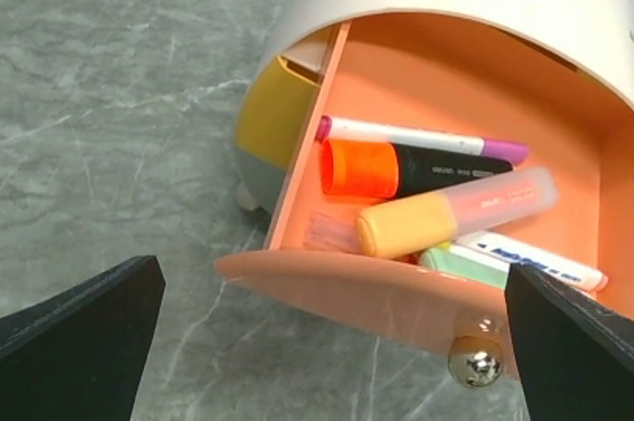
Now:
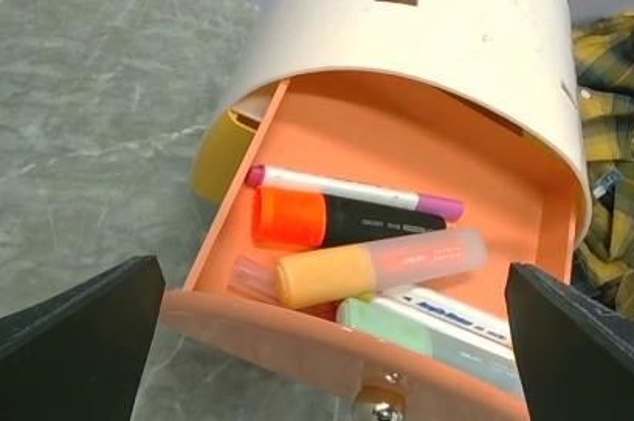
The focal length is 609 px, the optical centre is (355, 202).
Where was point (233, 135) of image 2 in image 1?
[283, 84]
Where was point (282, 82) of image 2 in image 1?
[343, 26]
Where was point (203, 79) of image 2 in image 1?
[240, 32]
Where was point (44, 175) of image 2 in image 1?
[79, 126]
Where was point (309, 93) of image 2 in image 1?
[366, 41]
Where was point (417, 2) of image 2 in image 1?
out of view
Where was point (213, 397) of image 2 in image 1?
[250, 355]
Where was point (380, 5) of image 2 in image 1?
out of view
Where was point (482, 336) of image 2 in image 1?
hidden
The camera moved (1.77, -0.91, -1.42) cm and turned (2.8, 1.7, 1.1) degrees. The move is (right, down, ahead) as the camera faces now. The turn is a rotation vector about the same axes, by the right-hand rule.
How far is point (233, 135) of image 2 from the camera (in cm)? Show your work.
Match in image 1: (283, 84)
Lens distortion: small
Corrected for the turn = (283, 84) rotated by (-2.8, -1.7, -1.1) degrees = (263, 116)
Shift in x = 263 − 233 = 30 px
Pixels from centre = 263 − 355 = -92 px
Depth = (focal length × move right − pixels from centre × move ahead) ÷ shift = (609 × 1.77 − (-92) × (-1.42)) ÷ 30 = (1077.93 − 130.64) ÷ 30 = 947.29 ÷ 30 = 31.6 cm
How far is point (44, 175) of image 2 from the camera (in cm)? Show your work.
Match in image 1: (79, 126)
Lens distortion: small
Corrected for the turn = (79, 126) rotated by (-2.8, -1.7, -1.1) degrees = (57, 161)
Shift in y = 161 − 175 = -14 px
Pixels from centre = 161 − 202 = -41 px
Depth = (focal length × move down − pixels from centre × move ahead) ÷ shift = (609 × (-0.91) − (-41) × (-1.42)) ÷ (-14) = (-554.19 − 58.22) ÷ (-14) = -612.41 ÷ (-14) = 43.7 cm
